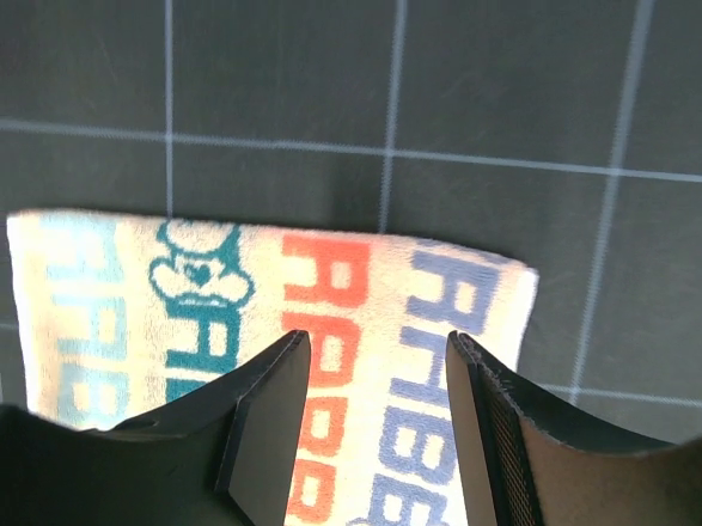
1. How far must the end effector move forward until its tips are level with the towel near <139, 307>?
6.4 centimetres from the fingertips.
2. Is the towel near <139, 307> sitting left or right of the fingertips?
Left.
